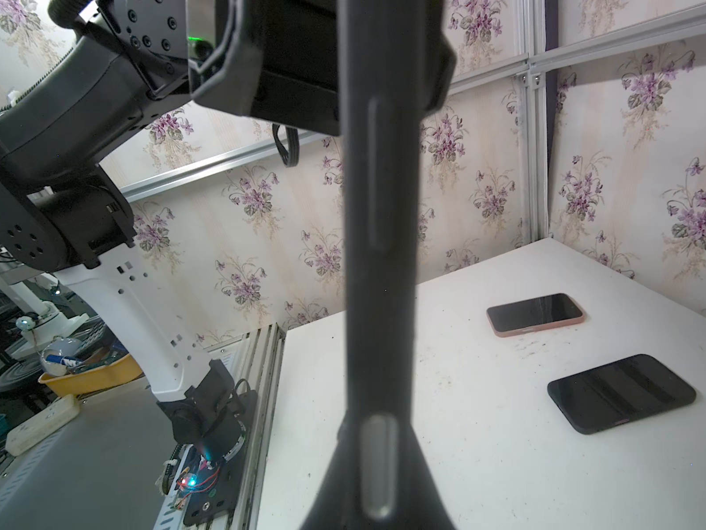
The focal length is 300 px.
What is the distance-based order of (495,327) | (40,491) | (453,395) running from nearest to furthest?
(453,395)
(495,327)
(40,491)

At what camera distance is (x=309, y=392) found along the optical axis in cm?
55.5

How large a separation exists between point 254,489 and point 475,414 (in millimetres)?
330

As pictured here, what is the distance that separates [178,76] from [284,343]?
0.600m

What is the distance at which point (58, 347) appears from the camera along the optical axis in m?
0.786

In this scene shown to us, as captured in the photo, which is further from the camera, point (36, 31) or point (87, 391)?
point (87, 391)

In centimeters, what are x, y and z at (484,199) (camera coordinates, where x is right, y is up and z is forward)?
(34.2, 15.7, 74.2)

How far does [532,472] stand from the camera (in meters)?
0.334

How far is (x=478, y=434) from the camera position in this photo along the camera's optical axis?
1.279 ft

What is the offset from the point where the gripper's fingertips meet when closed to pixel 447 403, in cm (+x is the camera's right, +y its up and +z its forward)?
(13.8, -14.7, 34.9)

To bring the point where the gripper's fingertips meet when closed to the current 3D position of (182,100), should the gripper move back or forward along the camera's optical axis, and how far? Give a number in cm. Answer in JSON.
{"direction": "forward", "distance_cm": 15.4}

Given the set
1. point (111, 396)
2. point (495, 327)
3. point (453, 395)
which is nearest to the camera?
point (453, 395)

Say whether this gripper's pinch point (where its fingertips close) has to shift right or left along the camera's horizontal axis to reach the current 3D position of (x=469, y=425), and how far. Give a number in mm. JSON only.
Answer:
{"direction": "right", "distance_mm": 157}

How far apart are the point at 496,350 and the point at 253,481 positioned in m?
0.424

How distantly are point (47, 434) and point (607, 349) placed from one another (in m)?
1.095

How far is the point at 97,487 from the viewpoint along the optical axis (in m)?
0.533

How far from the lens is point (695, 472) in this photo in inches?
11.14

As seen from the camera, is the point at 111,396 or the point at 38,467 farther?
the point at 111,396

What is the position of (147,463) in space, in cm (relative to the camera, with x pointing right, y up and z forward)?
(-35.1, -31.8, 54.1)

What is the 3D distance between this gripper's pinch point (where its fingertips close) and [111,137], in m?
0.311

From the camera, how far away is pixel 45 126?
0.264m

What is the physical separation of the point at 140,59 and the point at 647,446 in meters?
0.593

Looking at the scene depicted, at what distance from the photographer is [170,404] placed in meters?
0.425

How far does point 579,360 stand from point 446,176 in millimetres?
455

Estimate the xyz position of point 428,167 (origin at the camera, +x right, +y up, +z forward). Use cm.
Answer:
(18.3, 21.9, 69.9)

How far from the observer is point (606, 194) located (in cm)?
57.5

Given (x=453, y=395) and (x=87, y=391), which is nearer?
(x=453, y=395)
